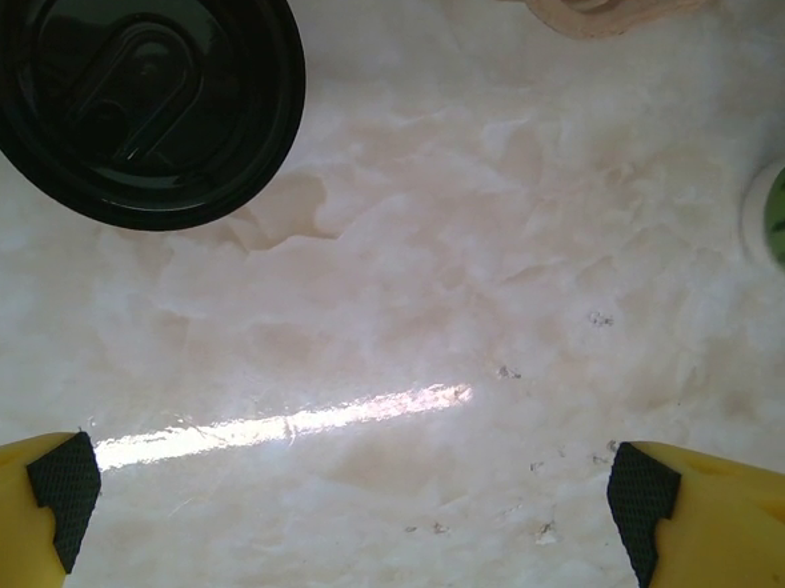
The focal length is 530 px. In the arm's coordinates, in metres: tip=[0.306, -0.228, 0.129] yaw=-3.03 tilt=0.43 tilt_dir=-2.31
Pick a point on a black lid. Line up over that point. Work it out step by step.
Black lid: pixel (135, 75)
Spot straight below the gripper: (255, 312)
Error right in the image ≈ -0.037 m
Error up in the image ≈ 0.082 m
Image right, in the arm's axes = (cos(yaw), sin(yaw)) = (cos(-3.03), sin(-3.03)) = (-0.994, -0.111)
Image up, in the arm's axes = (-sin(yaw), cos(yaw)) = (0.111, -0.994)
Move = error right × image right + error up × image up = -0.037 × (-0.994, -0.111) + 0.082 × (0.111, -0.994) = (0.046, -0.077) m
New position = tip + move = (0.306, -0.228) + (0.046, -0.077) = (0.352, -0.305) m
Length of the move = √(0.046² + (-0.077)²) = 0.090 m
Lined up before the move (within 0.02 m)? 0.090 ≥ 0.02, so no
